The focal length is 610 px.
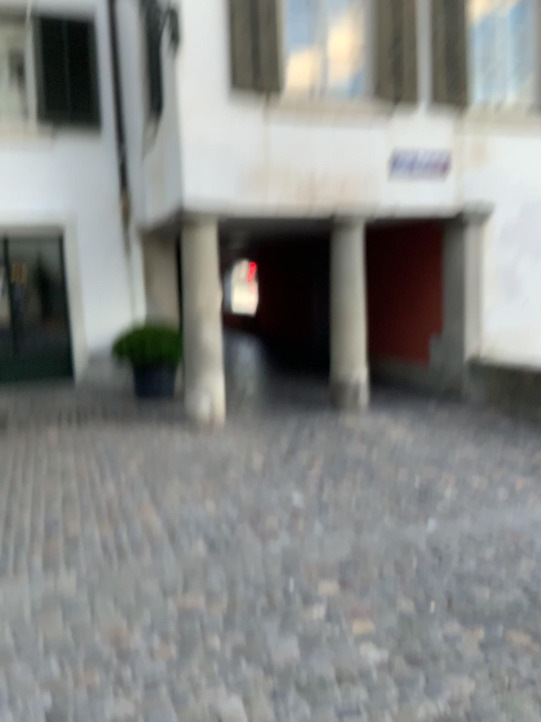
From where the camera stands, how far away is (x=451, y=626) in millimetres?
2432

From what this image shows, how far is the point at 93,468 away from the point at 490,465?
290cm

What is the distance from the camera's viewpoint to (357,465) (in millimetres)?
4484

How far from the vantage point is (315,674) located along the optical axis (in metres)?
2.14

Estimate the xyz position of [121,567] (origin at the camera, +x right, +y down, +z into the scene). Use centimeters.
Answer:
(-71, 102, 290)

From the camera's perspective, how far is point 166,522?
11.2 ft

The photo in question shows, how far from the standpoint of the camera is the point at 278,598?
8.60ft

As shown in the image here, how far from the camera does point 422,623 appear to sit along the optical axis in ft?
8.03

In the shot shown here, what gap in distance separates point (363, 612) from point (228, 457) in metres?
2.24

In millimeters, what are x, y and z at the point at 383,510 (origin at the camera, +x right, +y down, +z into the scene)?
(680, 939, 3617)

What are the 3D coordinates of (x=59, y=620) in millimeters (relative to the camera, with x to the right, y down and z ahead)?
(-845, 1074, 2436)

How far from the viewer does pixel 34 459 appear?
4469 mm

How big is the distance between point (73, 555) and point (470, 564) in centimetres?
196

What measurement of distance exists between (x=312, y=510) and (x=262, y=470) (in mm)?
787

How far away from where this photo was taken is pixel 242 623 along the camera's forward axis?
2.43 m

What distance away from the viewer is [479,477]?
425 cm

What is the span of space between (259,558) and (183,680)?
3.04ft
